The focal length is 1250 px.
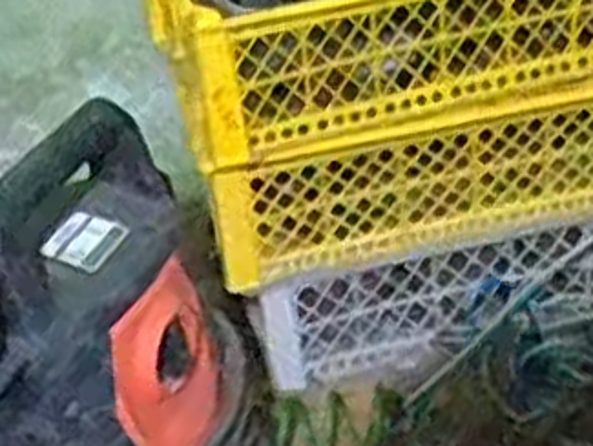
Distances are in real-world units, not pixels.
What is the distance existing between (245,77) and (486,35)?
218 mm

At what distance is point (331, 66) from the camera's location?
1048 mm

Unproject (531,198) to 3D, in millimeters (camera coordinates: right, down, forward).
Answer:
(225, -24, 1188)

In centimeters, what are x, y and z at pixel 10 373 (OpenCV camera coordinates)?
(-17.3, 9.1, 77.6)

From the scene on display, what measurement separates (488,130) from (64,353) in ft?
1.611

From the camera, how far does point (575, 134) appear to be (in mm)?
1157

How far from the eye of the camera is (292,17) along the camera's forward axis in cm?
101.0

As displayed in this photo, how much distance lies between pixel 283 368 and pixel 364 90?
30.8 cm

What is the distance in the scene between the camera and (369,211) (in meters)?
1.154

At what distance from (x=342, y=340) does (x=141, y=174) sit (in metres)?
0.416

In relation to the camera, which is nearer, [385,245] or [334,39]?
[334,39]

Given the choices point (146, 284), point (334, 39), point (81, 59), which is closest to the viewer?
point (146, 284)

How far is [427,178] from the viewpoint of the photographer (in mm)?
1146

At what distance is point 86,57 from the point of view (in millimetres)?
1329

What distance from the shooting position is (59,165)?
0.861m

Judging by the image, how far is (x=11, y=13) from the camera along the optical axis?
1.285m

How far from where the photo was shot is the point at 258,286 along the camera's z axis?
1.157 metres

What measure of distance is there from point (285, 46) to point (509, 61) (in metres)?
0.211

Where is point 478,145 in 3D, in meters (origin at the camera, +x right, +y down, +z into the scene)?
(0.168, -0.071, 1.146)

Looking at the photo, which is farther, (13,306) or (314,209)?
(314,209)

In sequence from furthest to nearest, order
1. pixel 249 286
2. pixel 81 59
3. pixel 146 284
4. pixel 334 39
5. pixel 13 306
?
pixel 81 59 → pixel 249 286 → pixel 334 39 → pixel 146 284 → pixel 13 306

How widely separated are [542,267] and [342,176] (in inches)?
9.71

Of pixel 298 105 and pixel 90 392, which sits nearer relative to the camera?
pixel 90 392
